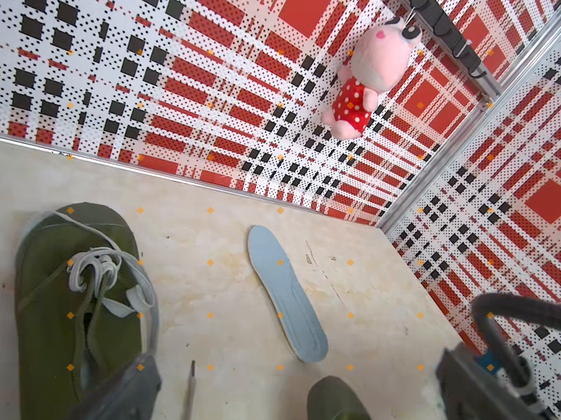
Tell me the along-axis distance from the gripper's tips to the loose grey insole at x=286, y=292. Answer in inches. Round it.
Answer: 11
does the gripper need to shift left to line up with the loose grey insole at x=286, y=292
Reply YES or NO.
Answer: YES.
